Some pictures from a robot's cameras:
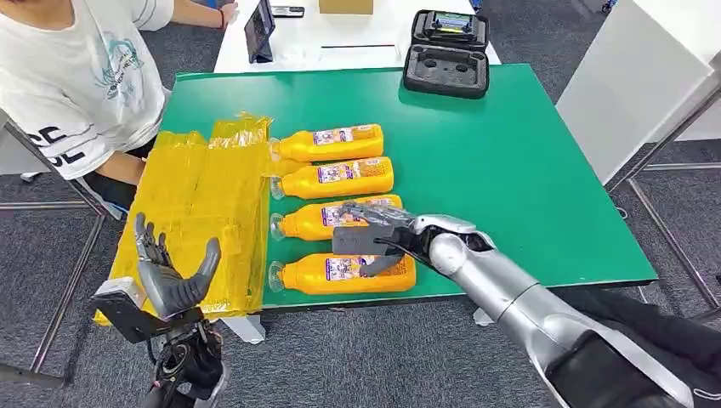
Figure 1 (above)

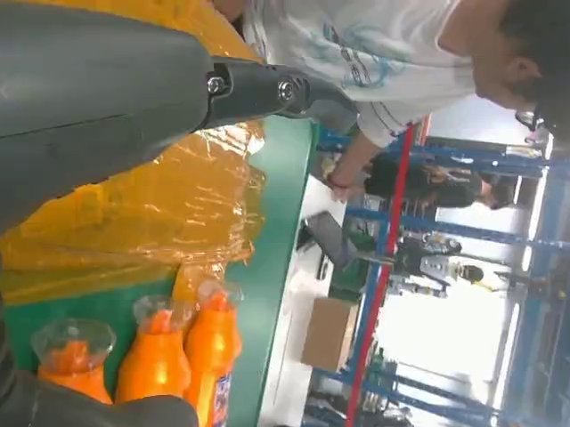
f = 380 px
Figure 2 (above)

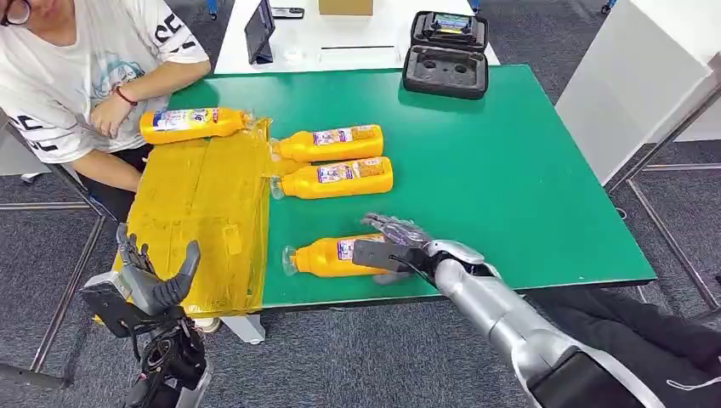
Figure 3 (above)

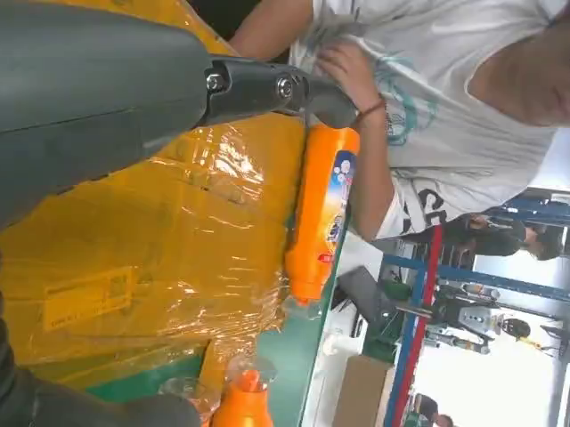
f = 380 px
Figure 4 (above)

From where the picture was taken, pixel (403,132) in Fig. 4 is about 65.0 centimetres away.
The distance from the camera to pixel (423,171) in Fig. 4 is 67.6 centimetres.
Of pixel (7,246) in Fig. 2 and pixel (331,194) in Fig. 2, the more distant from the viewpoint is pixel (331,194) in Fig. 2.
